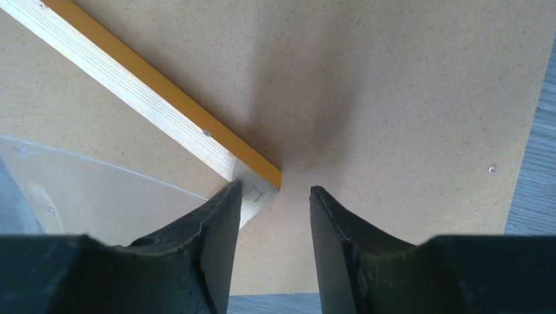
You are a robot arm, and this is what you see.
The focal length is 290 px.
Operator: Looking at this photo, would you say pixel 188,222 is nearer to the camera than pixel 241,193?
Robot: yes
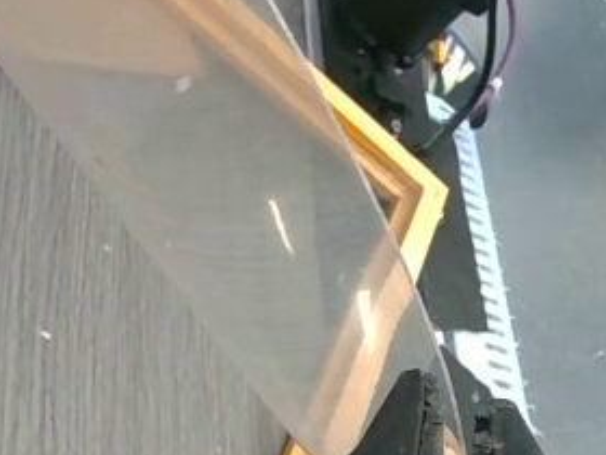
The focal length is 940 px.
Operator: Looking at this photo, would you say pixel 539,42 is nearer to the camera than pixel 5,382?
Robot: no
